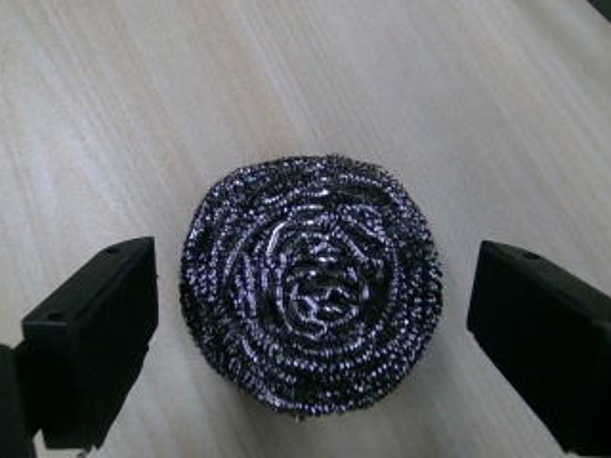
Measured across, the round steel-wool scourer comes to six centimetres.
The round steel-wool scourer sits nine centimetres from the camera.
